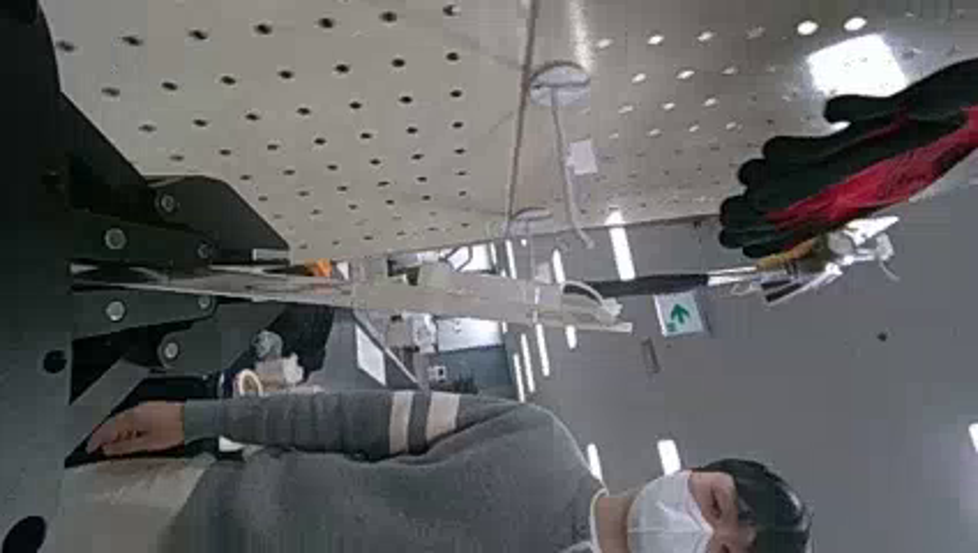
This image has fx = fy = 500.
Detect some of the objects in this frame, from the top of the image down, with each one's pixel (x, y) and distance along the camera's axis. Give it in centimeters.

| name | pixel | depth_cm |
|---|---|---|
| black red glove | [893, 148] | 25.1 |
| green exit sign | [676, 314] | 278.0 |
| white face mask | [665, 517] | 72.2 |

